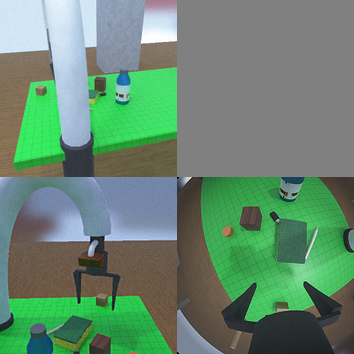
- the bottle @ [290, 188] / the pencil @ [311, 243] distance: 150 mm
- lens-to-bottle @ [290, 188] distance: 113 mm
- camera depth of the plug @ [274, 216]: 177 mm
- depth at the pencil @ [311, 243]: 179 mm
